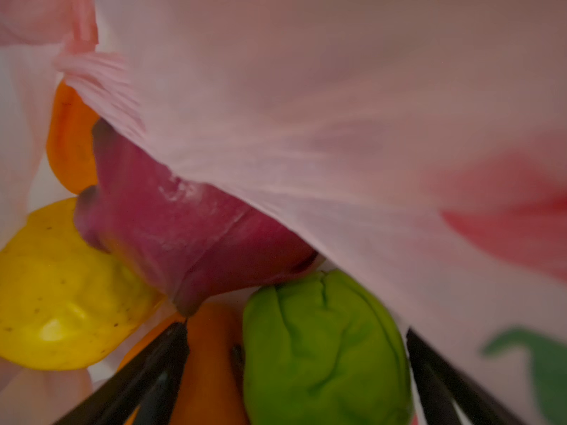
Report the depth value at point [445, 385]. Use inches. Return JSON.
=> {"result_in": 2.8}
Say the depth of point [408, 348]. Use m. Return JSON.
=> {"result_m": 0.092}
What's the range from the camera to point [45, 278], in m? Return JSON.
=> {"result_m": 0.105}
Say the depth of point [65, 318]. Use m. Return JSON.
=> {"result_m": 0.104}
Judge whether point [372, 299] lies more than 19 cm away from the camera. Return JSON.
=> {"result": false}
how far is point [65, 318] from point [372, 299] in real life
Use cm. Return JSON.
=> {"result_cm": 12.5}
